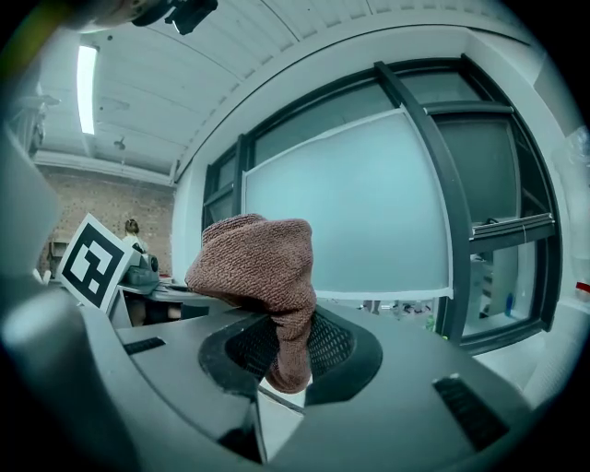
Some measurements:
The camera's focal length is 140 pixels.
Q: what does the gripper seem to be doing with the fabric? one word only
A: holding
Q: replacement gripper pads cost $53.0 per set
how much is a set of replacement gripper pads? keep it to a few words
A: $53.0 per set
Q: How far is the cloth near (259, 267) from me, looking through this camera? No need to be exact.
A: 67 mm
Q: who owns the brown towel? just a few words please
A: can't tell from a photo
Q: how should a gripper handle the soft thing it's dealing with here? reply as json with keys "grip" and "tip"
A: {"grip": "gentle but firm pinch", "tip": "keep the loose, draping part from snagging on anything"}
